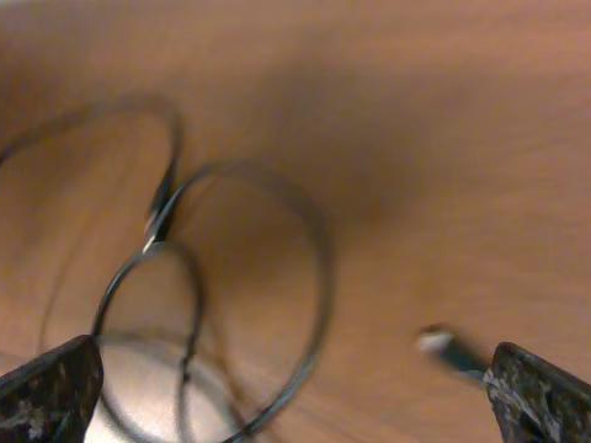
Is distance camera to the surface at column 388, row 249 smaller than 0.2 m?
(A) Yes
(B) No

(B)

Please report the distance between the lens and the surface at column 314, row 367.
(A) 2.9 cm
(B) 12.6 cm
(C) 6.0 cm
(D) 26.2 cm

(D)

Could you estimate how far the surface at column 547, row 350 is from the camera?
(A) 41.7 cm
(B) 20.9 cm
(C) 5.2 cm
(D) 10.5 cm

(B)

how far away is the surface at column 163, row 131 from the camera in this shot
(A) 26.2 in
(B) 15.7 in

(B)

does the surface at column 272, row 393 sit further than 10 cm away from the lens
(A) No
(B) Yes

(B)

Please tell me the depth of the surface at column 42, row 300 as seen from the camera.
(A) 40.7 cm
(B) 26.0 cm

(A)

